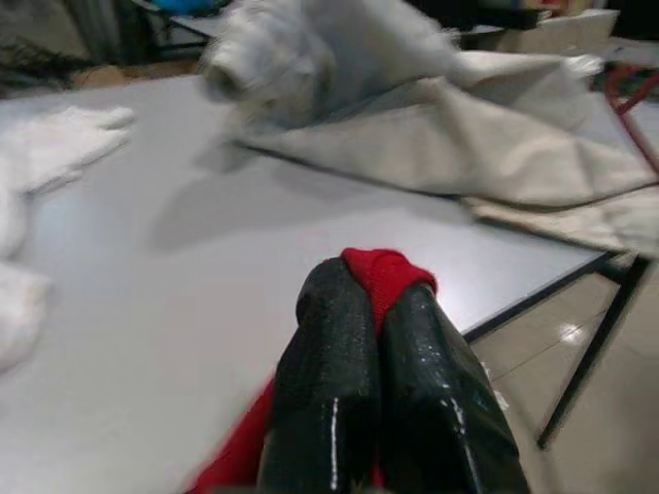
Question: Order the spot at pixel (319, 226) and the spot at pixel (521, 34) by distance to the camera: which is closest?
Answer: spot at pixel (319, 226)

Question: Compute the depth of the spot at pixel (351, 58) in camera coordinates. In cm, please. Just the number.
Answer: 40.5

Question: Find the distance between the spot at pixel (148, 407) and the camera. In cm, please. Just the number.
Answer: 21.6

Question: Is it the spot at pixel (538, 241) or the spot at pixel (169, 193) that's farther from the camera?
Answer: spot at pixel (169, 193)

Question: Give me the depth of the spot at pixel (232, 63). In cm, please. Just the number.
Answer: 33.1

